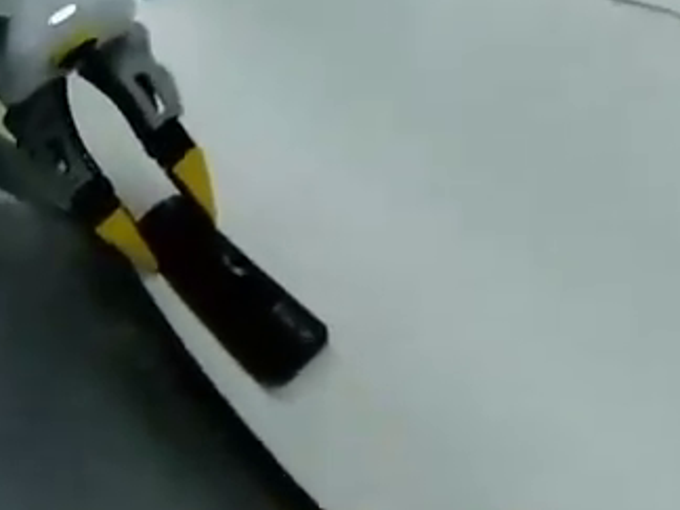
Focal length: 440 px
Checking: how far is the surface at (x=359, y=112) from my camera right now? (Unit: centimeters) 32.8
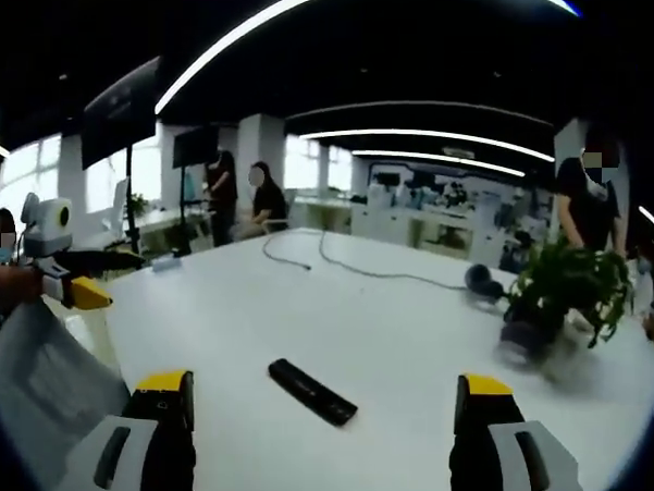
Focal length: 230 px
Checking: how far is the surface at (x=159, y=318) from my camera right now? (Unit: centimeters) 40.2
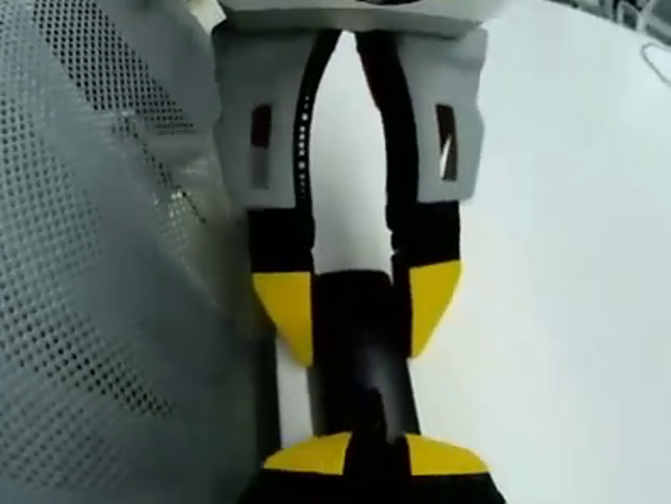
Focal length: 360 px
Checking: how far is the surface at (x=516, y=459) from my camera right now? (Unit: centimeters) 12.4
